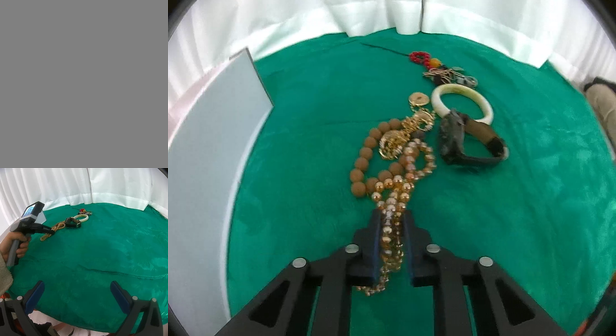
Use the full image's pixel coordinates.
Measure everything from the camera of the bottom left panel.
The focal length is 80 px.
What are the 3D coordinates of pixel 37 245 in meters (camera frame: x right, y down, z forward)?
(-0.184, -0.027, 0.275)

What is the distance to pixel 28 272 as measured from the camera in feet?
0.635

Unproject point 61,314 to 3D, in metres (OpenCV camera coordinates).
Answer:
(-0.041, 0.124, 0.115)

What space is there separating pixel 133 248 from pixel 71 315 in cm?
23.3

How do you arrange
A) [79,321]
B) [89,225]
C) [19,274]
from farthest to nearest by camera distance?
[89,225] → [19,274] → [79,321]

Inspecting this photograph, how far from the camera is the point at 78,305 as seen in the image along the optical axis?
0.128 m

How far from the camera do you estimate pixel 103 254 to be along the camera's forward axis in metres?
0.203

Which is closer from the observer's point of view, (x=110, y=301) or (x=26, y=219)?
(x=110, y=301)

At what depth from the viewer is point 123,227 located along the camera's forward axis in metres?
0.276

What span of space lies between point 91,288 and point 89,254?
0.299ft

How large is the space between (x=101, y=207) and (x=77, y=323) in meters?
0.568

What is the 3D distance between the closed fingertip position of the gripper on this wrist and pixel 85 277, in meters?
0.045

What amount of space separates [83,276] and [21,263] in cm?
23.3

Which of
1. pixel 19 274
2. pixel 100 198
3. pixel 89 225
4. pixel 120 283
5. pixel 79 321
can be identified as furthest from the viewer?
pixel 100 198

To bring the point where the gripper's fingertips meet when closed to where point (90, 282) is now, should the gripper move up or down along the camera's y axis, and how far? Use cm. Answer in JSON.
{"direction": "down", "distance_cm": 2.1}

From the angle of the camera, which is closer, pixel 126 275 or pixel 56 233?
pixel 126 275

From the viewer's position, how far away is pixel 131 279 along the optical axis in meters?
0.146

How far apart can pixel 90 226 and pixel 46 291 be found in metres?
0.270

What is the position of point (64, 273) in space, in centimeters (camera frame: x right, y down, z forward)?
(-4.8, 5.1, 18.0)

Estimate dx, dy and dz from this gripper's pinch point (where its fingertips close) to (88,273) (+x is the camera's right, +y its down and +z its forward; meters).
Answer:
(0.020, 0.003, 0.047)

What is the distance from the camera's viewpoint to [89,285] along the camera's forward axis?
15.4 centimetres

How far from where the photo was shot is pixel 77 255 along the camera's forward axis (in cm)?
21.2

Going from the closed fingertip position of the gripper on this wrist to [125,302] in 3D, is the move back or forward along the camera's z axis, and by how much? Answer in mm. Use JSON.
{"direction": "back", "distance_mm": 66}

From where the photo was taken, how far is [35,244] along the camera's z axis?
0.937 ft

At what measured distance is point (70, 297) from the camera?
13.9cm

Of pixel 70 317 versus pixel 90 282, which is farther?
pixel 90 282

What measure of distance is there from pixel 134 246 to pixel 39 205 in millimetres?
314
